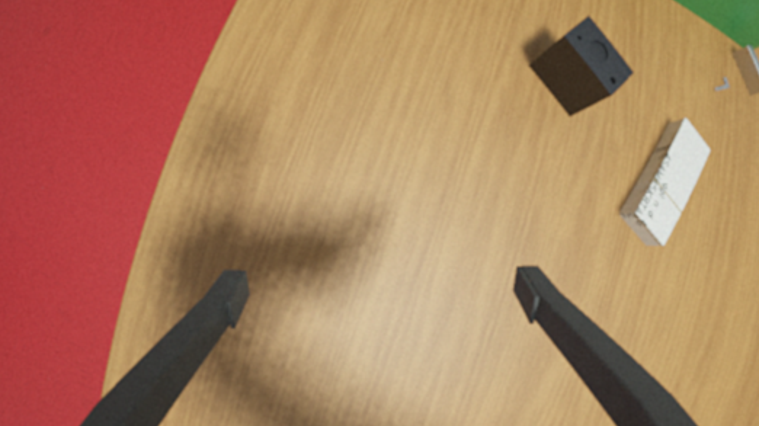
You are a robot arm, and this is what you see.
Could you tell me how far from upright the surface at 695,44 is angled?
90°
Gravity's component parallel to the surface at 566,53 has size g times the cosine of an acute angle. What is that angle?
1°
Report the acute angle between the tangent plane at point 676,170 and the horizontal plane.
0°
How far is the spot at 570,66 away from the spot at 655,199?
6.5 inches
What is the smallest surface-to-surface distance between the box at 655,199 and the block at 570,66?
3.9 inches
